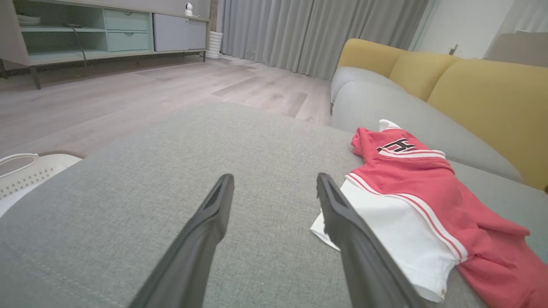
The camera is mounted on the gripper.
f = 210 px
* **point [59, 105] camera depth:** 109.1 cm
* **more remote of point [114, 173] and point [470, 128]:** point [470, 128]
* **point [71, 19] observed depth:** 136.2 cm
